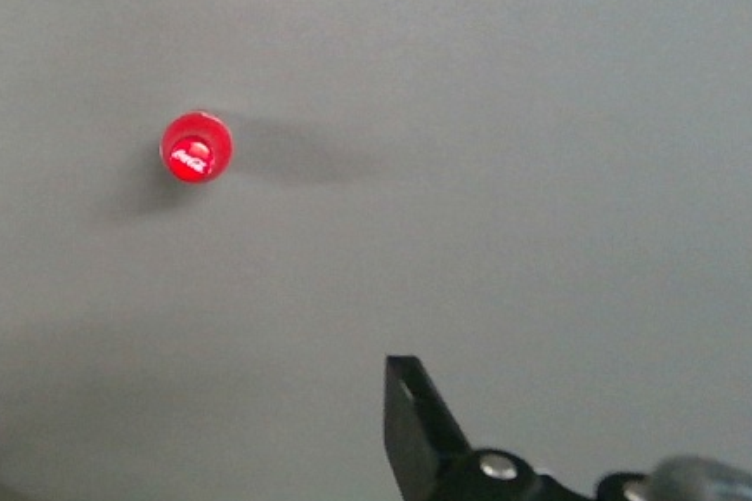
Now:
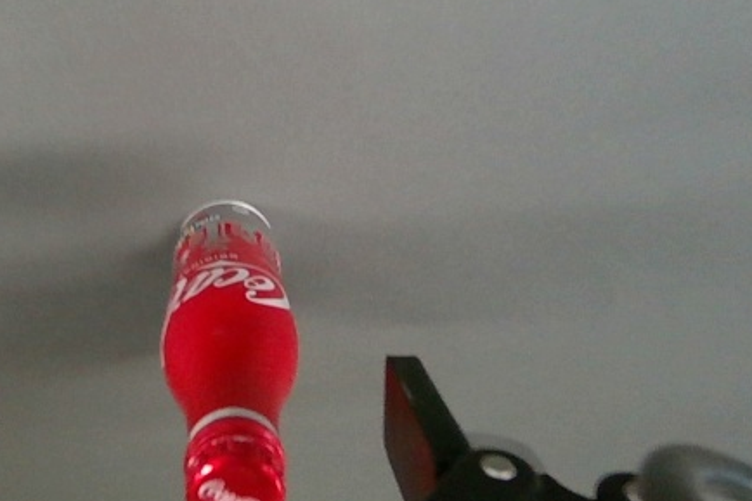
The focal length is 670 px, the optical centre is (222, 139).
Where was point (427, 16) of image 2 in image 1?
[299, 2]
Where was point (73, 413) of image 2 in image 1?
[108, 250]
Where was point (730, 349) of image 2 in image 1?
[508, 195]
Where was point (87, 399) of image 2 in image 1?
[117, 240]
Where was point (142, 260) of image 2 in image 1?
[147, 150]
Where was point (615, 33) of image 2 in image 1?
[407, 7]
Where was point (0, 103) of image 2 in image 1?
[65, 61]
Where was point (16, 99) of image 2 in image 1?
[74, 59]
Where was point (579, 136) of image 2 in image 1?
[395, 66]
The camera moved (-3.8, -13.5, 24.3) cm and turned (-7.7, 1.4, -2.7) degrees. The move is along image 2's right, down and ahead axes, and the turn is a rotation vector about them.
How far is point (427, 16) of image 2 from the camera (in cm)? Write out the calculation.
In image 1: (299, 2)
Lens distortion: small
Without the rotation = (299, 2) rotated by (7.7, -1.4, 2.7) degrees = (294, -91)
Disparity in x = 294 - 427 = -133 px
Pixels from centre = 294 - 222 = 72 px
Depth = (focal length * move right - pixels from centre * move ahead) / disparity = (670 * (-3.8) - 72 * 24.3) / (-133) = (-2546 - 1749.6) / (-133) = -4295.6 / (-133) = 32.3 cm
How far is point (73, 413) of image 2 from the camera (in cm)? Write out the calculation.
In image 1: (108, 250)
Lens distortion: small
Without the rotation = (108, 250) rotated by (7.7, -1.4, 2.7) degrees = (90, 153)
Disparity in y = 153 - 413 = -260 px
Pixels from centre = 153 - 139 = 14 px
Depth = (focal length * move down - pixels from centre * move ahead) / disparity = (670 * (-13.5) - 14 * 24.3) / (-260) = (-9045 - 340.2) / (-260) = -9385.2 / (-260) = 36.1 cm
